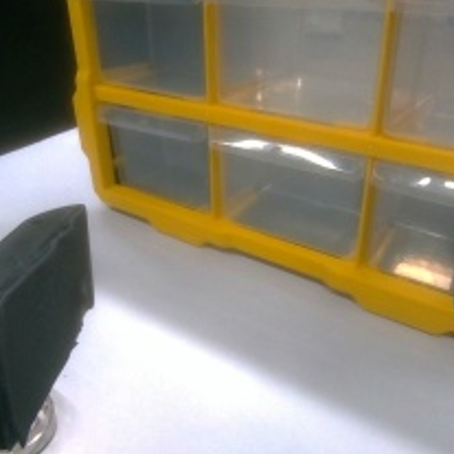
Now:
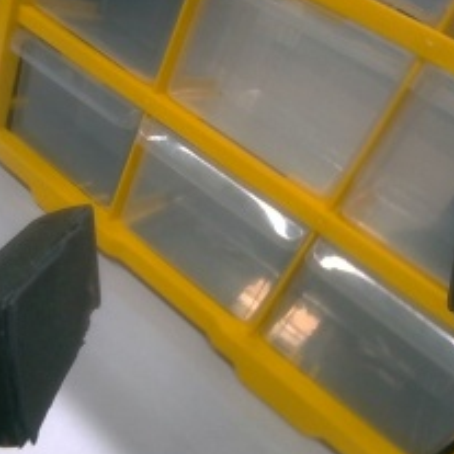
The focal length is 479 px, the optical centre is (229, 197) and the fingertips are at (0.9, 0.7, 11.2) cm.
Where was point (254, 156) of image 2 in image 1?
[303, 120]
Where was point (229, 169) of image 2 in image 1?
[287, 139]
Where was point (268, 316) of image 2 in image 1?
[366, 246]
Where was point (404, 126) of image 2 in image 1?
[418, 47]
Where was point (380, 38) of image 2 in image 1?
out of view
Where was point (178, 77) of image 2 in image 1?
[223, 87]
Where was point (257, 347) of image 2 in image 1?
[367, 275]
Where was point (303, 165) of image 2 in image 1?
[345, 112]
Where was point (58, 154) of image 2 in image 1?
[160, 187]
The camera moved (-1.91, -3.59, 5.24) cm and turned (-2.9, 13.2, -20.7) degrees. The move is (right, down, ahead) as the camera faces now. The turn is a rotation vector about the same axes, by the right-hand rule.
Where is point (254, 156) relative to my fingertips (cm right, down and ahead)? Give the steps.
Match in image 1: (303, 120)
Lens distortion: small
Corrected for the turn = (303, 120) rotated by (2.9, -13.2, 20.7) degrees = (221, 108)
Shift in y = 108 − 156 = -48 px
Pixels from centre = 108 − 197 = -89 px
Depth = (focal length × move down − pixels from centre × move ahead) / shift = (479 × (-3.59) − (-89) × 5.24) / (-48) = (-1719.61 − (-466.36)) / (-48) = -1253.25 / (-48) = 26.1 cm
Right of the camera = (x − centre x) × depth / focal length = (254 − 229) × 26.1 / 479 = 1.4 cm
Down from the camera = (y − centre y) × depth / focal length = (156 − 197) × 26.1 / 479 = -2.2 cm
From the fingertips = (right, down, depth) − fingertips = (1.4, -2.2, 26.1) − (0.9, 0.7, 11.2) = (0.5, -2.9, 14.9) cm
Between the fingers? no
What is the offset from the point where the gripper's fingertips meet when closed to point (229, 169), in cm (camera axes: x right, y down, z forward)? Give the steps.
Match in image 1: (287, 139)
Lens distortion: small
Corrected for the turn = (287, 139) rotated by (2.9, -13.2, 20.7) degrees = (200, 120)
Shift in y = 120 − 169 = -49 px
Pixels from centre = 120 − 197 = -77 px
Depth = (focal length × move down − pixels from centre × move ahead) / shift = (479 × (-3.59) − (-77) × 5.24) / (-49) = (-1719.61 − (-403.48)) / (-49) = -1316.13 / (-49) = 26.9 cm
Right of the camera = (x − centre x) × depth / focal length = (229 − 229) × 26.9 / 479 = 0.0 cm
Down from the camera = (y − centre y) × depth / focal length = (169 − 197) × 26.9 / 479 = -1.6 cm
From the fingertips = (right, down, depth) − fingertips = (0.0, -1.6, 26.9) − (0.9, 0.7, 11.2) = (-0.9, -2.3, 15.7) cm
Between the fingers? no
